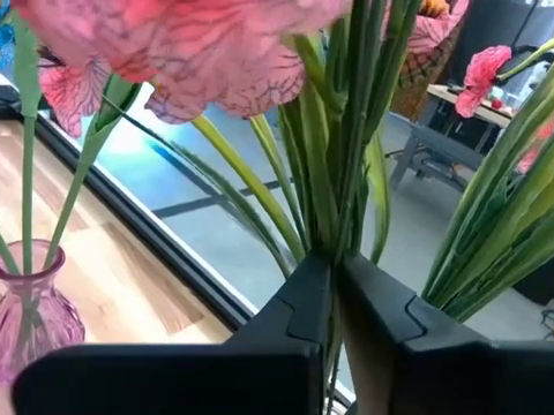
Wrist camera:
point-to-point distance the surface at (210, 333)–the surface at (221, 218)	167.1 centimeters
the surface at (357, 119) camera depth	8.8 centimeters
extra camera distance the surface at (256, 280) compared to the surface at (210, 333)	132.7 centimeters
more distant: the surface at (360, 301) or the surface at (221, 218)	The surface at (221, 218)
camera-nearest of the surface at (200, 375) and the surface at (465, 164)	The surface at (200, 375)
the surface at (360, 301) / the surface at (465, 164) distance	283.7 centimeters
